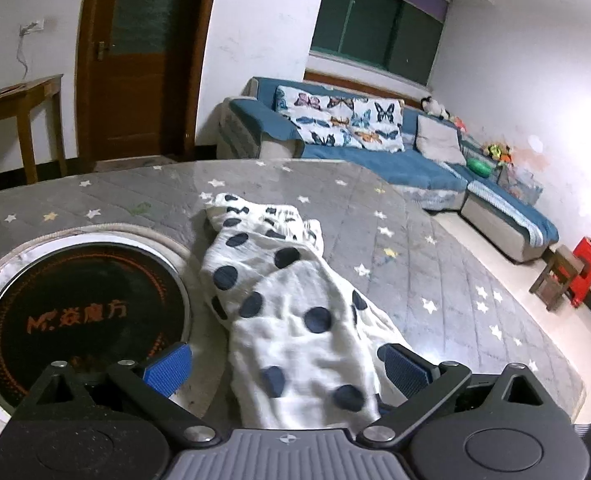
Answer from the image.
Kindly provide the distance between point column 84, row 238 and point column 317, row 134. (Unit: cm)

181.7

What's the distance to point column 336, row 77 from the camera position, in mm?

2510

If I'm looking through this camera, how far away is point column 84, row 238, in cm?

32.9

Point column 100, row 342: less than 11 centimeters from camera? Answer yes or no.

no

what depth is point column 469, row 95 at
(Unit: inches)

110.5

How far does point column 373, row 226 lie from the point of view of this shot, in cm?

48.7

